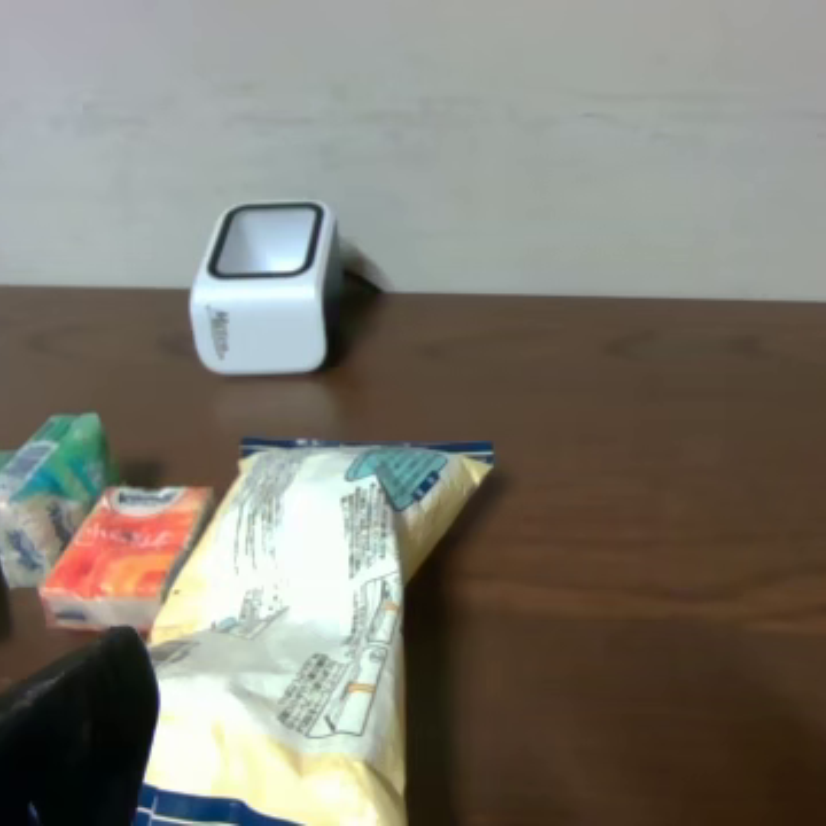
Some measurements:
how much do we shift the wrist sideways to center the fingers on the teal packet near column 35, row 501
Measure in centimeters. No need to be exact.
Left by 21 cm.
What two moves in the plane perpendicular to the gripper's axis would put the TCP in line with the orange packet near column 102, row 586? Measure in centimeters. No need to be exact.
Left by 17 cm, then down by 12 cm.
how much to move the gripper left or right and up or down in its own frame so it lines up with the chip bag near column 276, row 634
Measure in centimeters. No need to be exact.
Left by 9 cm, then down by 11 cm.
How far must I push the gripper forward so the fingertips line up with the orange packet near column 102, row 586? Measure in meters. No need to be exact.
0.17 m.
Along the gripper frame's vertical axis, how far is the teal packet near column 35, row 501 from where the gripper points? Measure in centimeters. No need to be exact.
Down by 10 cm.
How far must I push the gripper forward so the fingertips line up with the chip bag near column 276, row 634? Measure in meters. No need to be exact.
0.13 m.
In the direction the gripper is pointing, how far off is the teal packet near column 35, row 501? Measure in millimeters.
204 mm.
